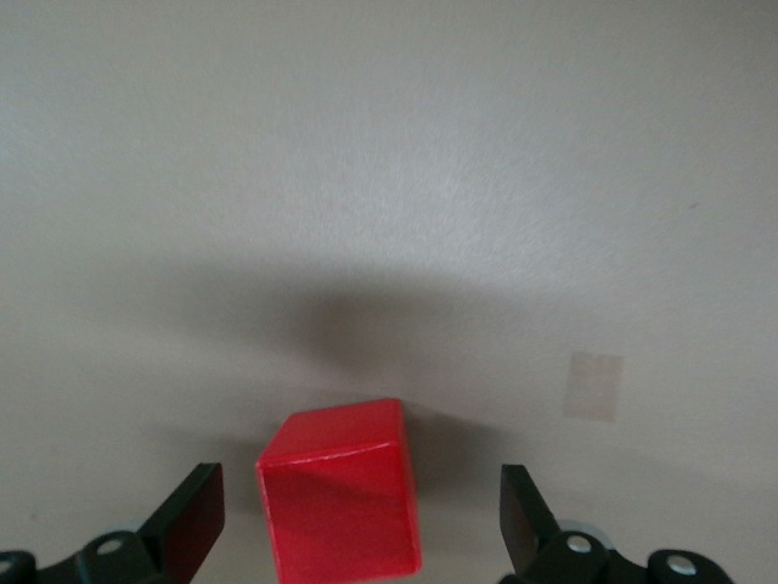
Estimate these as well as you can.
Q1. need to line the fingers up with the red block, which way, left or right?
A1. Easy: left.

